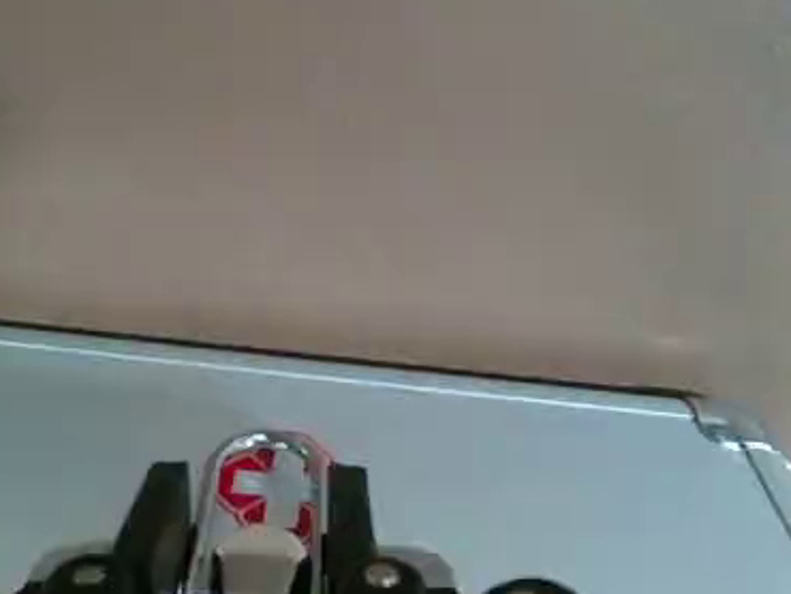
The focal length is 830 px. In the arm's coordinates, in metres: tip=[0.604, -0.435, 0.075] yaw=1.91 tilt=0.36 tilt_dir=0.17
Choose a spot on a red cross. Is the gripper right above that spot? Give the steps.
Red cross: pixel (255, 481)
Spot straight below the gripper: (261, 509)
Error right in the image ≈ -0.003 m
Error up in the image ≈ -0.009 m (as if seen from straight overhead; perspective puts the point's pixel above the landing spot)
Image right, in the arm's axes = (cos(yaw), sin(yaw)) = (cos(1.91), sin(1.91)) = (-0.333, 0.943)
Image up, in the arm's axes = (-sin(yaw), cos(yaw)) = (-0.943, -0.333)
Move = error right × image right + error up × image up = -0.003 × (-0.333, 0.943) + (-0.009) × (-0.943, -0.333) = (0.009, 0.000) m
Goal = tip + move = (0.604, -0.435) + (0.009, 0.000) = (0.613, -0.435) m
Distance to move = √(0.009² + 0.000²) = 0.009 m
Lined up (within 0.02 m)? 0.009 < 0.02, so yes
